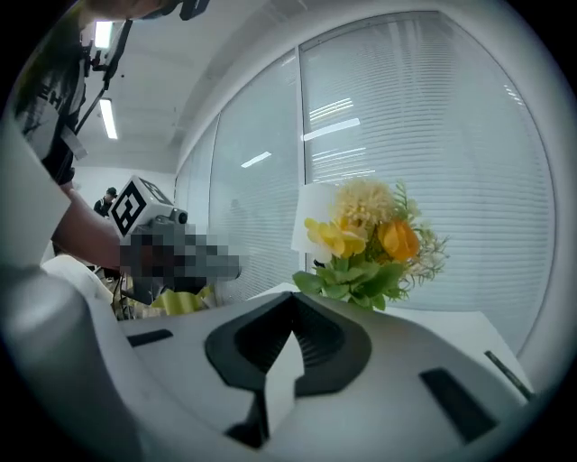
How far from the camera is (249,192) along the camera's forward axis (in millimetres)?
811

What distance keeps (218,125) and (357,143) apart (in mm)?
1477

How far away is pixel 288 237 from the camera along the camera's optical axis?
0.635 meters

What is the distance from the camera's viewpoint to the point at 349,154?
45.9cm

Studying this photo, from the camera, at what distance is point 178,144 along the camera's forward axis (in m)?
2.713

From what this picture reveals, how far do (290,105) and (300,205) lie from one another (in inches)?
26.64

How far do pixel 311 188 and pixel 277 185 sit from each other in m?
0.383

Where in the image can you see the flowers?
(370,243)

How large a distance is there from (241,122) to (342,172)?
0.963m

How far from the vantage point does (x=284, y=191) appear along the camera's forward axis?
64.4cm

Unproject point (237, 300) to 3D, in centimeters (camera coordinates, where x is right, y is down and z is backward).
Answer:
(-41.4, 57.5, -96.7)

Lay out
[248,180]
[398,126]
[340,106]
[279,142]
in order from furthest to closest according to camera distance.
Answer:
1. [248,180]
2. [279,142]
3. [340,106]
4. [398,126]

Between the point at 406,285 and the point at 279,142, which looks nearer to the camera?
the point at 406,285

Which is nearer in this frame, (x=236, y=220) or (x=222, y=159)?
(x=236, y=220)

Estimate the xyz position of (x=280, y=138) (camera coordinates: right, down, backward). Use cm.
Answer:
(-4.8, -48.2, -65.1)

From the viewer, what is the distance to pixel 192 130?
6.077ft

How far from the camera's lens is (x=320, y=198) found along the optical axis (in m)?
0.319

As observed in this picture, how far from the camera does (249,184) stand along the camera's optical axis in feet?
2.665
